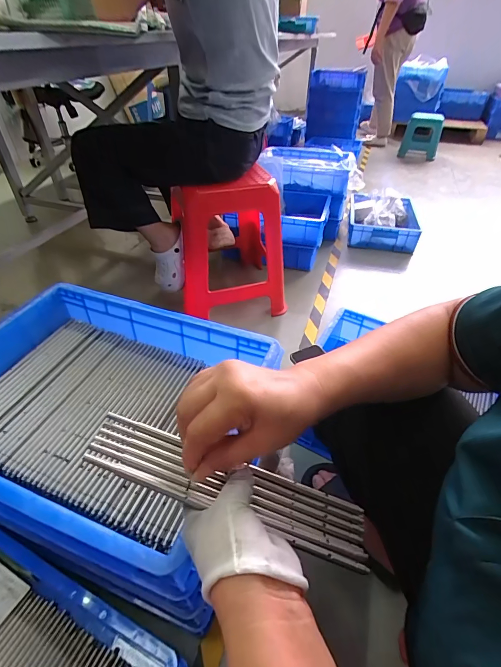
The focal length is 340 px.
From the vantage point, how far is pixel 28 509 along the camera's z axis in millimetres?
319

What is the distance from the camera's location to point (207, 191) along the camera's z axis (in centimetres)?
88.3

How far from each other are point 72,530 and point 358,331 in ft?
2.533

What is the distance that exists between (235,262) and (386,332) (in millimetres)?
1104

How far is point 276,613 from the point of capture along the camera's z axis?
0.210 meters

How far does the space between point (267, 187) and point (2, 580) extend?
3.232 feet

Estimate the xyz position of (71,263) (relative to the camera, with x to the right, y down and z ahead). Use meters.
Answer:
(-0.833, -0.327, 1.591)

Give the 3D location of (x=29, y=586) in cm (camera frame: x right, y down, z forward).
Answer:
(-32.5, 37.4, 50.4)

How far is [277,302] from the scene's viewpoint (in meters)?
1.164

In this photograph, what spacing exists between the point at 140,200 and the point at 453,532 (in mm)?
971

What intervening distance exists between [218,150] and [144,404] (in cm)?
63.5

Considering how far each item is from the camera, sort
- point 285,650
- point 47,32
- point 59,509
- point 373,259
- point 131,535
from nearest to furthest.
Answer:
1. point 285,650
2. point 59,509
3. point 131,535
4. point 47,32
5. point 373,259

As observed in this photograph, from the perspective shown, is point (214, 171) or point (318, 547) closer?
point (318, 547)

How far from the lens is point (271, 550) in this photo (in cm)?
23.4

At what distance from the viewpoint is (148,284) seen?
1255 millimetres

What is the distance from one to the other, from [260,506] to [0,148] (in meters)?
1.806

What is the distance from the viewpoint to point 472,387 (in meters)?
0.359

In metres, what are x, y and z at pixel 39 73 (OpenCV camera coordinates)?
(-0.370, -0.456, 0.599)

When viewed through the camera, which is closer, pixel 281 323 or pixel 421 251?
pixel 281 323

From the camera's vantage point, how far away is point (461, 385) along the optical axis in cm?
36.5

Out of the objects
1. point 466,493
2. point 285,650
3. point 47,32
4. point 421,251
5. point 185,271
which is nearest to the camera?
point 285,650

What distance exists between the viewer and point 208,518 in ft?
0.835

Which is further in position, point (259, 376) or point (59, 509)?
point (59, 509)
